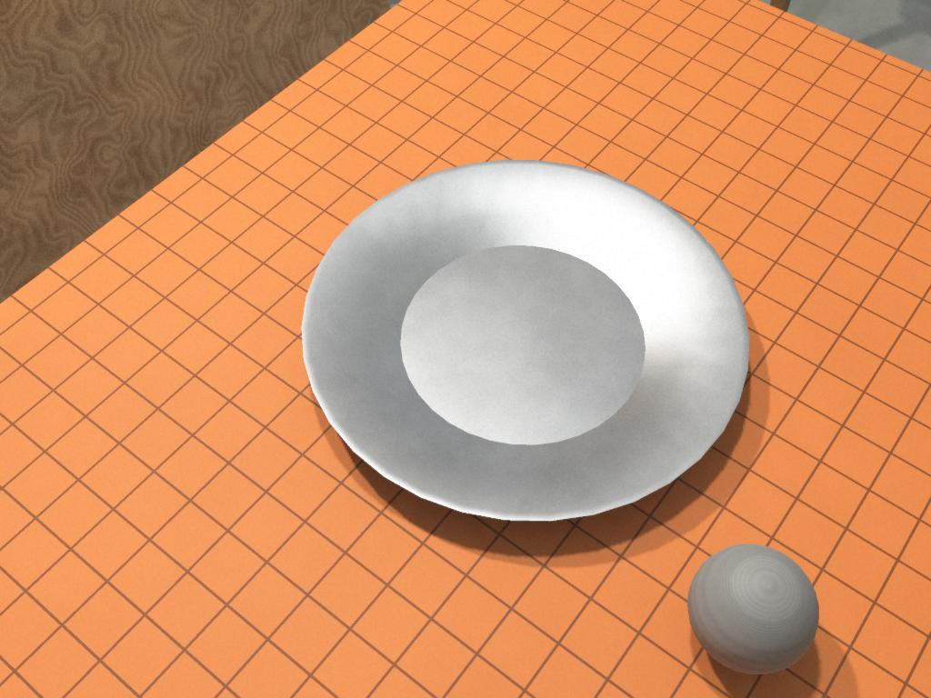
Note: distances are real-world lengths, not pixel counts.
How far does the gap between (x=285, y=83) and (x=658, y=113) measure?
0.334m

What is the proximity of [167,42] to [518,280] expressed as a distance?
323 millimetres

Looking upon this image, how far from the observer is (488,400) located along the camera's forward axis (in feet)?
1.290

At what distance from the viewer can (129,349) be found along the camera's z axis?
41.2 cm

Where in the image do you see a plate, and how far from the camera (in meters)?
(525, 340), 0.410 meters

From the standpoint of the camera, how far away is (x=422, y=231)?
17.16 inches

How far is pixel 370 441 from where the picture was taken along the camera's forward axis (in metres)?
0.367

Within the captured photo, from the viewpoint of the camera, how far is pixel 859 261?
1.448 feet

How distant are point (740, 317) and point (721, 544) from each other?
0.096 m

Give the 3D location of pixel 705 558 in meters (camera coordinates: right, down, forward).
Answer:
(0.090, 0.078, 0.358)

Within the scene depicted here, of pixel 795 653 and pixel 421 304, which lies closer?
pixel 795 653

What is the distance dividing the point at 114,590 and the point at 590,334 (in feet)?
0.704

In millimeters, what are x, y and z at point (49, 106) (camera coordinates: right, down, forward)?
(-243, -142, 561)

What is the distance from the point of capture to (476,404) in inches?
15.42

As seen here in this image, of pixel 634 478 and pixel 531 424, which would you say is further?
pixel 531 424

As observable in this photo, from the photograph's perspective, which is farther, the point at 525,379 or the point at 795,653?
the point at 525,379

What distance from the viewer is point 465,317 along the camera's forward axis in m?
0.417

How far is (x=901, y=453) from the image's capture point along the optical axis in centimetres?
38.4
